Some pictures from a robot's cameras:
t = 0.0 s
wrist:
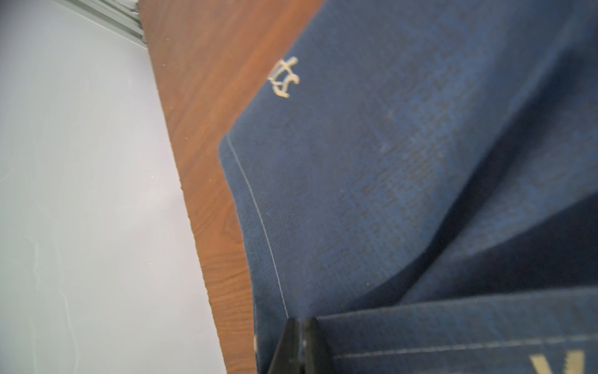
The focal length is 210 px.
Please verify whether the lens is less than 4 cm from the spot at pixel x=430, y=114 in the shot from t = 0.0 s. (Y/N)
N
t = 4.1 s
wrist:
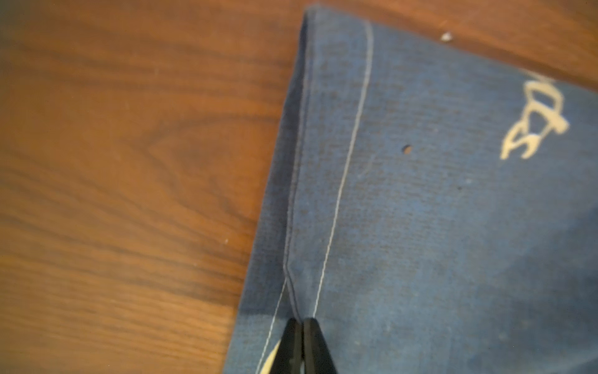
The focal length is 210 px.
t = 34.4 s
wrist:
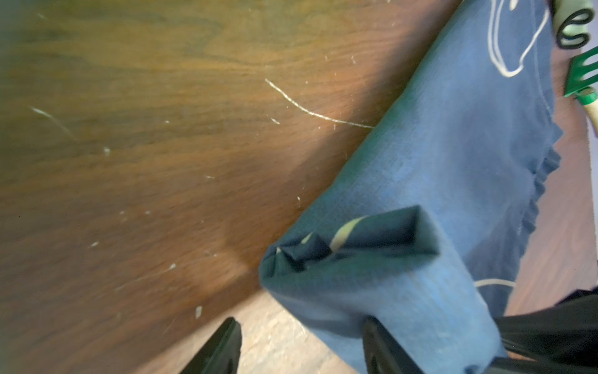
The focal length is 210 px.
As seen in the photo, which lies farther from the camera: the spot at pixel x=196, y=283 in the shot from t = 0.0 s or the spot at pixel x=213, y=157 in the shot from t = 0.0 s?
the spot at pixel x=196, y=283 in the shot from t = 0.0 s
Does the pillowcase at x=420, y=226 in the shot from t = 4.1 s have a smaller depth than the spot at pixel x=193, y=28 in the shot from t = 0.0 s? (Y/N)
Y
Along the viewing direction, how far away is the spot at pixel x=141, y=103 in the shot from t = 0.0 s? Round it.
34 cm
